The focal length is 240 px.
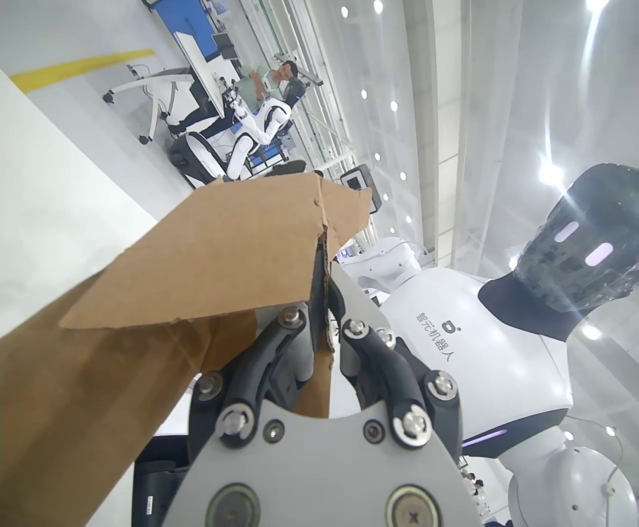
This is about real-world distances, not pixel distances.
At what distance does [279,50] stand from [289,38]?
33.5 cm

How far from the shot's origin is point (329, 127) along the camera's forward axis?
240.58 inches

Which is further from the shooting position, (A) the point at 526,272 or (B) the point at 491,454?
(A) the point at 526,272

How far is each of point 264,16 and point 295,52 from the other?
2.917 ft

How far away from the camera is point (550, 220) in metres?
0.35

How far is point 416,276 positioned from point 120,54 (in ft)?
11.81

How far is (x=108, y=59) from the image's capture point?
1949 mm

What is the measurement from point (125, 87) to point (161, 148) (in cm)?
65.3

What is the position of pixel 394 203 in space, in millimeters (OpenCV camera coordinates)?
(1864, -1626, 6440)

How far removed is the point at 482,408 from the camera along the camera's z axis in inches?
11.43

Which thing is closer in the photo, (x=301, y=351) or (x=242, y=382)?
(x=242, y=382)

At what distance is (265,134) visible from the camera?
2401 mm

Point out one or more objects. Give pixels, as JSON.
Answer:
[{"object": "carton", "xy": [200, 259]}]

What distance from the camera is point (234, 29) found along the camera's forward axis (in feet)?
14.99

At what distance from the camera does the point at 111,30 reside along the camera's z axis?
2.20m

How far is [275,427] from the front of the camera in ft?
0.20

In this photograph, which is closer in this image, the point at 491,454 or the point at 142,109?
the point at 491,454

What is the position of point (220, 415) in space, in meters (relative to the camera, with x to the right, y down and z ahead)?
(-0.027, 0.039, 0.059)
